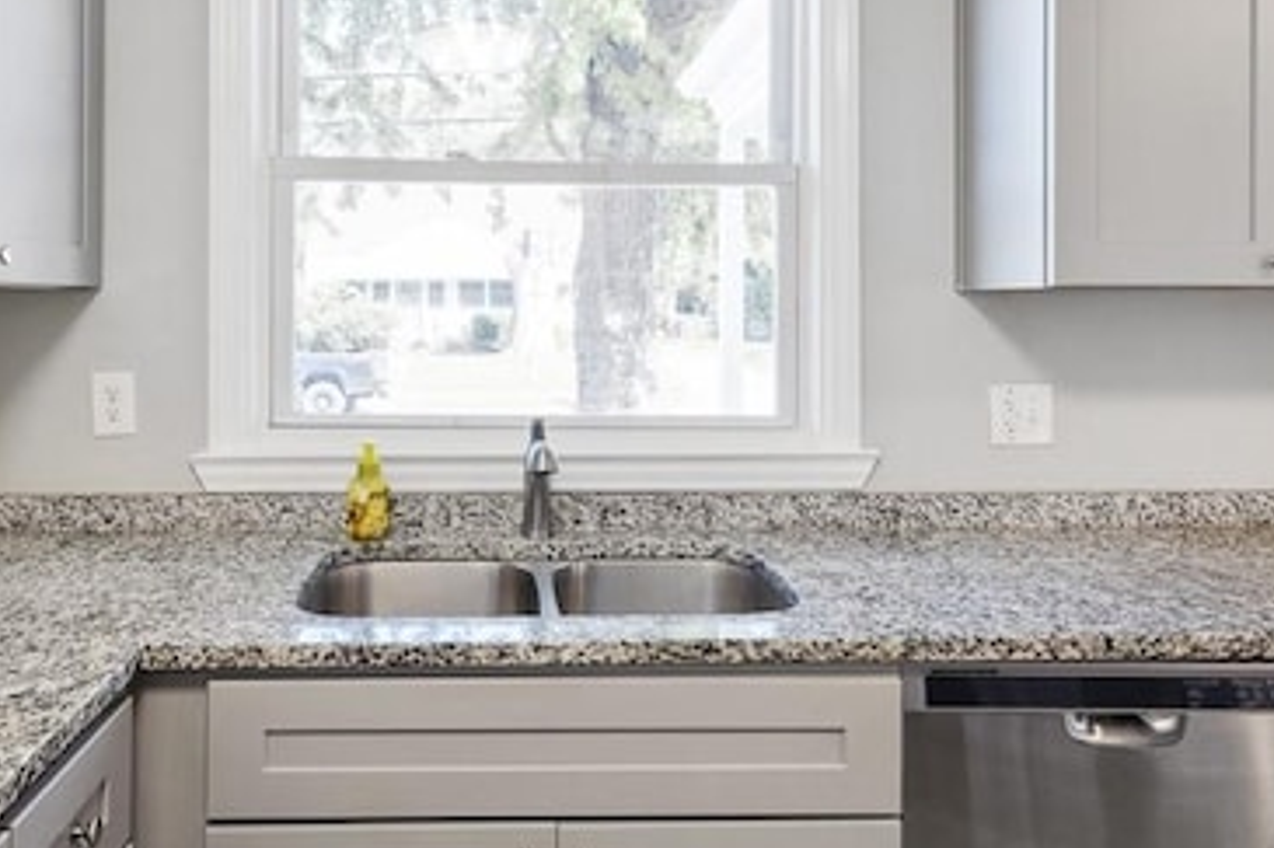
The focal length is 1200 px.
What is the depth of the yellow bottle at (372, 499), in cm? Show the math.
Edges: (372, 441), (365, 544)
Physical size: about 17.9 cm
Apparent size = sqrt((372 - 365)^2 + (544 - 441)^2) = 103 px
Distance = focal length * physical size / apparent size = 1200 * 17.9 / 103 = 208.5 cm
